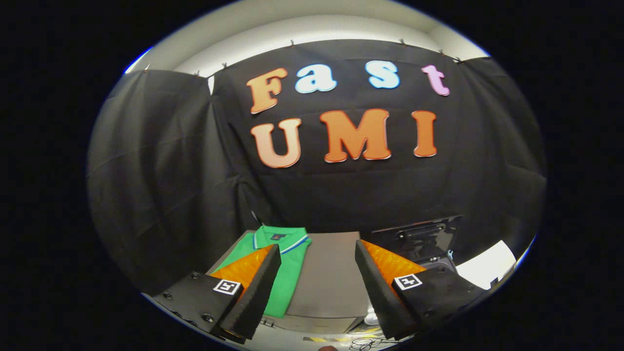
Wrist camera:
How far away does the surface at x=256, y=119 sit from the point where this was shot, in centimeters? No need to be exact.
Approximately 92 centimeters
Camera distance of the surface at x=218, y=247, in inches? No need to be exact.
Approximately 32 inches
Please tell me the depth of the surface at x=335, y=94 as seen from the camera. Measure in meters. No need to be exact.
Approximately 0.80 meters
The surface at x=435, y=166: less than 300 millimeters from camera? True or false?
False
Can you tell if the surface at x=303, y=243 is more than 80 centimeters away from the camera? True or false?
False
